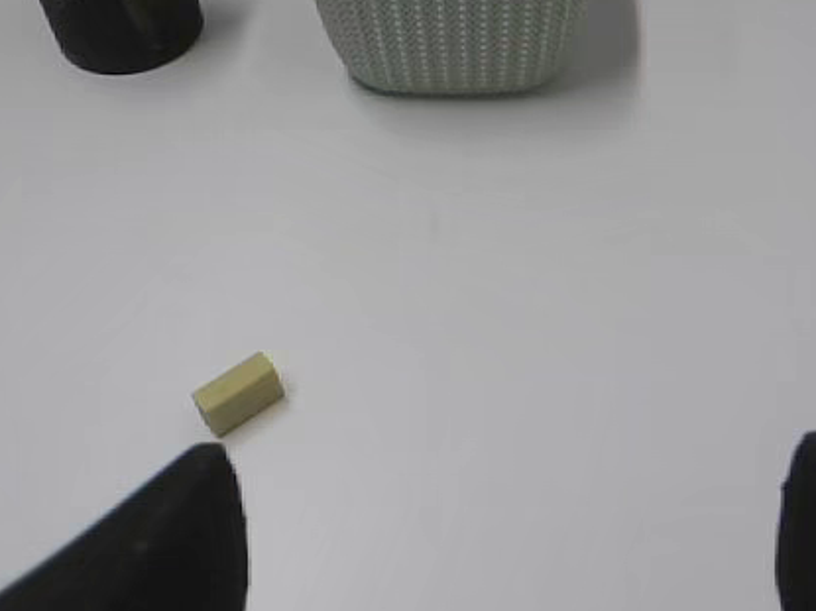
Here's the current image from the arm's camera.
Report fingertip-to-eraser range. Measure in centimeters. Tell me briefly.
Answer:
About 26.6 cm.
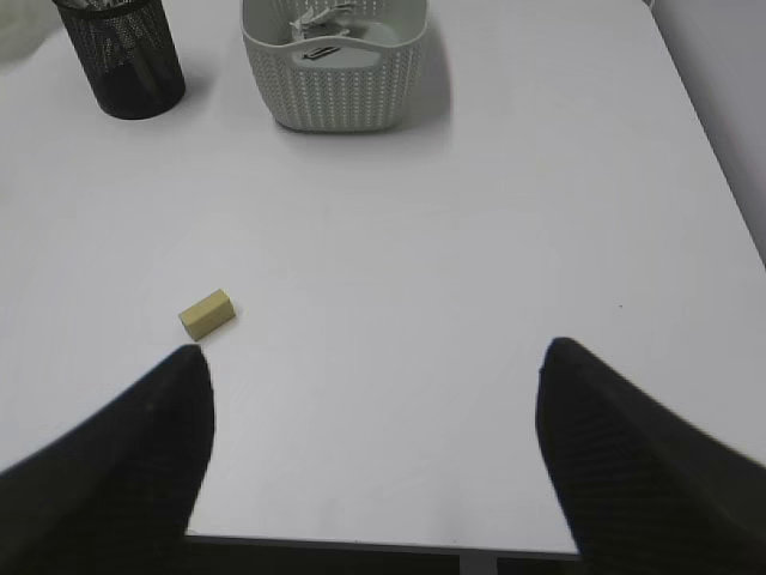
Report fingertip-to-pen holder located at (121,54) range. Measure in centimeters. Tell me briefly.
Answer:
About 45.0 cm.
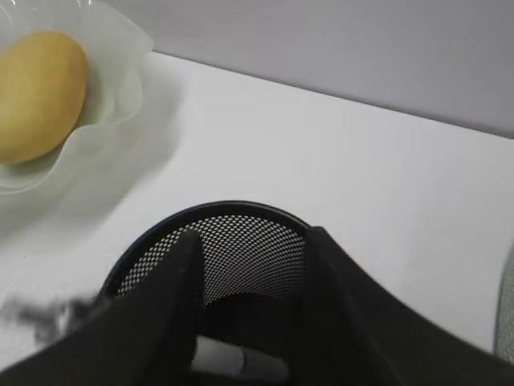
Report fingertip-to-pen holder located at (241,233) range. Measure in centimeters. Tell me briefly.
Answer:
About 4.2 cm.
